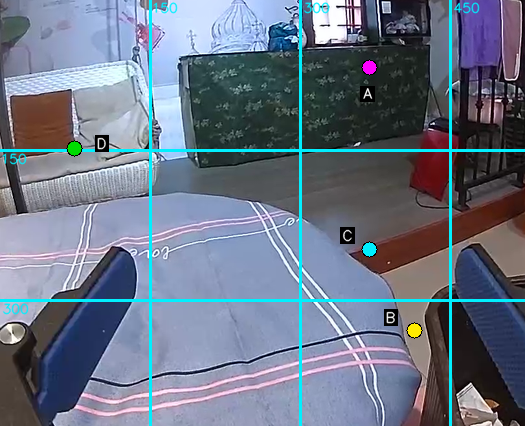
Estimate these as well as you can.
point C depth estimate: 1.48 metres.
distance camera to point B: 1.19 metres.
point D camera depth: 1.84 metres.
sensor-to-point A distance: 2.63 metres.
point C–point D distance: 1.46 metres.
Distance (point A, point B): 2.05 metres.
